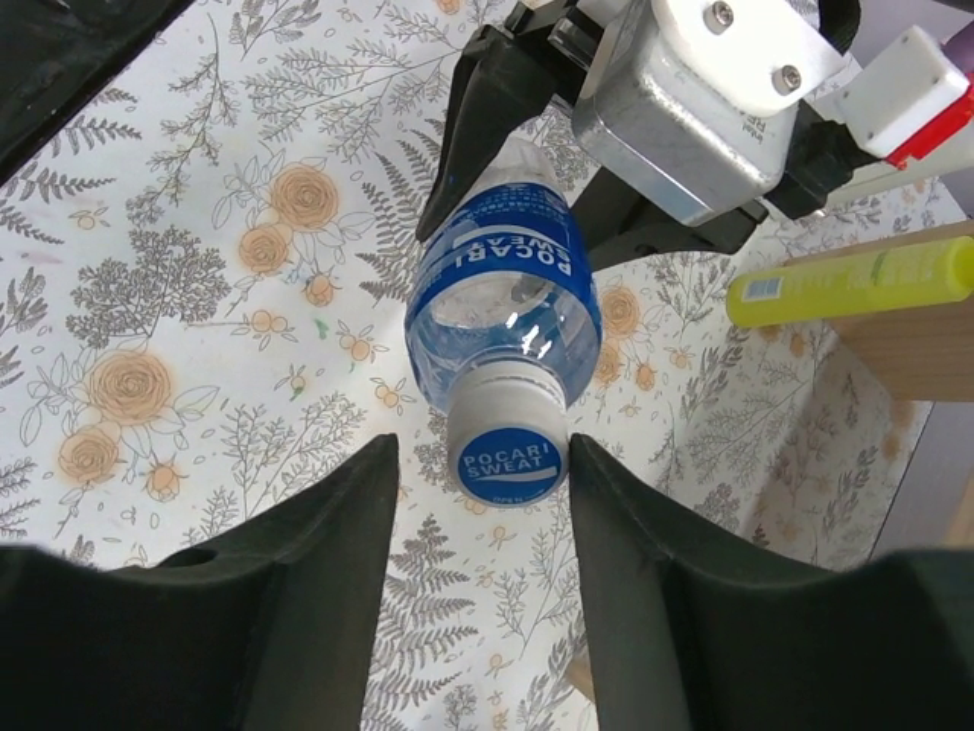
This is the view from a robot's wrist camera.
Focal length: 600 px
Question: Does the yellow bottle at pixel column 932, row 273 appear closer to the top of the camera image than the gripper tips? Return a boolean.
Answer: True.

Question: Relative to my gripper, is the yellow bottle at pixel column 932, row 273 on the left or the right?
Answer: Right, as far as I can tell.

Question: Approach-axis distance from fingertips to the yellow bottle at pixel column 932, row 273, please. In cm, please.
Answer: 19.6 cm along the approach axis.

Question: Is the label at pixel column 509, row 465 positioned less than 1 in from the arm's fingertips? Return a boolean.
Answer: True

